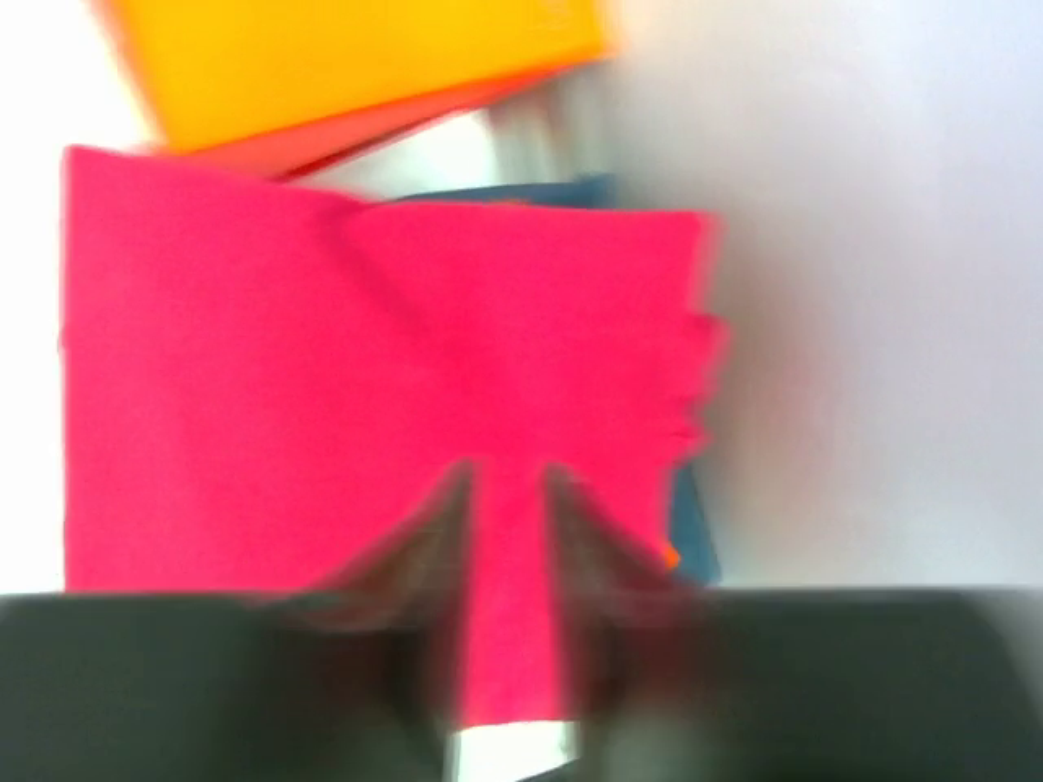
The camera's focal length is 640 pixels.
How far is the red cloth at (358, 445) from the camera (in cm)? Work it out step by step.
True span ≈ 23.7 cm
Endpoints: (66, 415), (669, 478)
Span in the image = √((669 − 66)² + (478 − 415)²) = 606 px
Depth = focal length × true span / span in the image = 640 × 23.7 / 606 = 25.0 cm
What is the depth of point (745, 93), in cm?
26.5
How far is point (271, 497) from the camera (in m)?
0.246
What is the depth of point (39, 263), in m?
0.317
